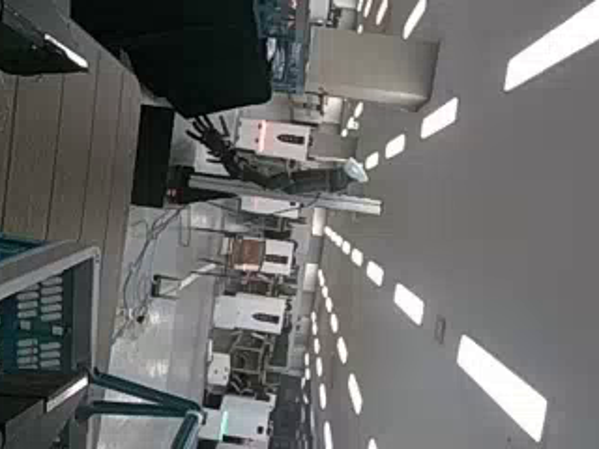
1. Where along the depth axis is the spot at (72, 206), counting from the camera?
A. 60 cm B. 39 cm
A
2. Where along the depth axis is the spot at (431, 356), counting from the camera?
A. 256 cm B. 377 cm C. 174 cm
B
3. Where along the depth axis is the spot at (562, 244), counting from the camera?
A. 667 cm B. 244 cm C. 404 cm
B
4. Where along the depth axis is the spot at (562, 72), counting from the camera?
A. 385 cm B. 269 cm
B
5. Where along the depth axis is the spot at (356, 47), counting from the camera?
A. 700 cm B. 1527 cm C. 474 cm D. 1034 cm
C
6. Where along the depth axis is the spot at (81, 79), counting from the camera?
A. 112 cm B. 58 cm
B
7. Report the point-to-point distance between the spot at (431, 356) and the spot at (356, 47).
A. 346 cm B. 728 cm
A
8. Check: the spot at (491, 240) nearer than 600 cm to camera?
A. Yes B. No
A
